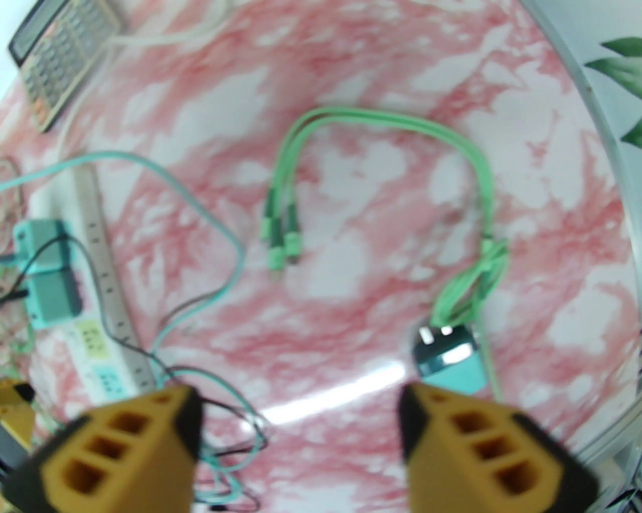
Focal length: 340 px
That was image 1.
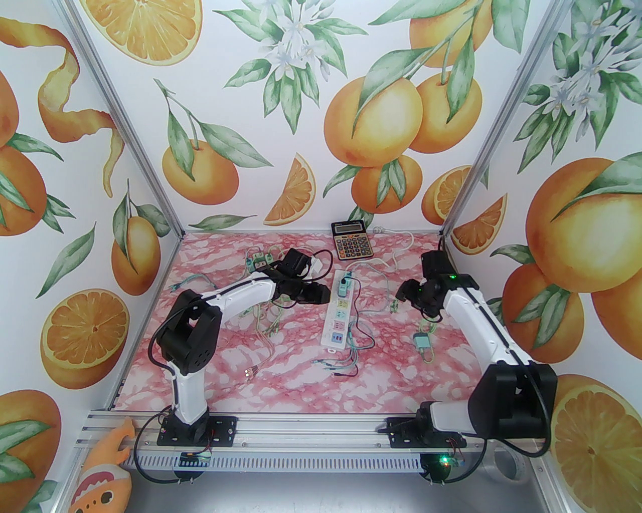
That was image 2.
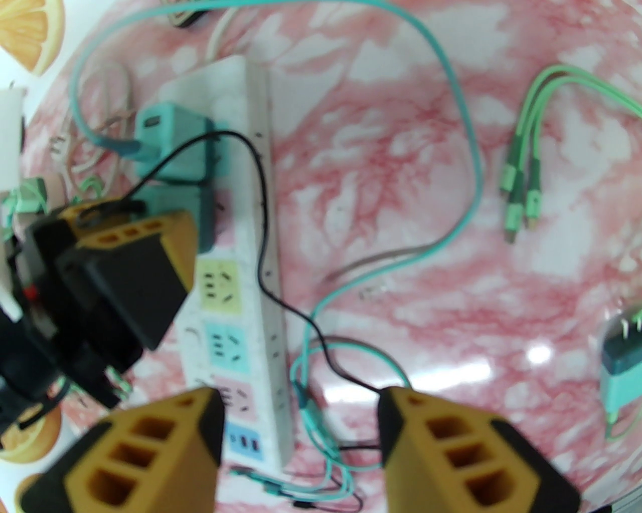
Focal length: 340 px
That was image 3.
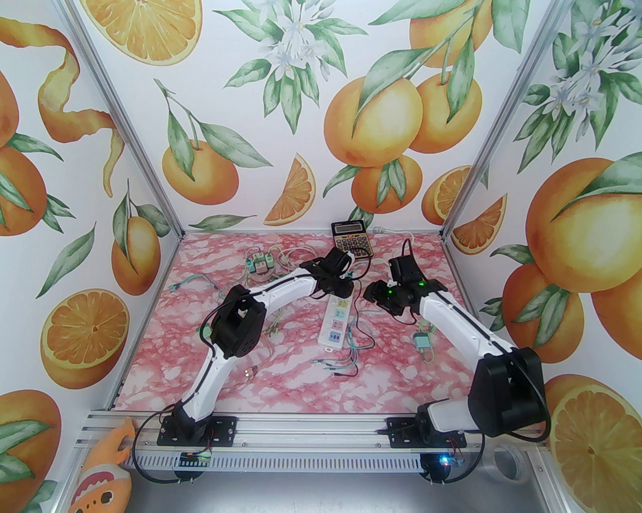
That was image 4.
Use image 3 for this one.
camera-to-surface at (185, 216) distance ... 0.159m
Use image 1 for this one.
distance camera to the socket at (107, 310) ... 0.231m
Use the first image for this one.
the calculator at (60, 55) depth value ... 0.224m
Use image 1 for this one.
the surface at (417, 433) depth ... 0.070m
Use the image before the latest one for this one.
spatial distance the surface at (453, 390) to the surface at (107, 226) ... 0.226m
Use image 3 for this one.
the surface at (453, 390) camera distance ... 0.177m
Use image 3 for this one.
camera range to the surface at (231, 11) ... 0.209m
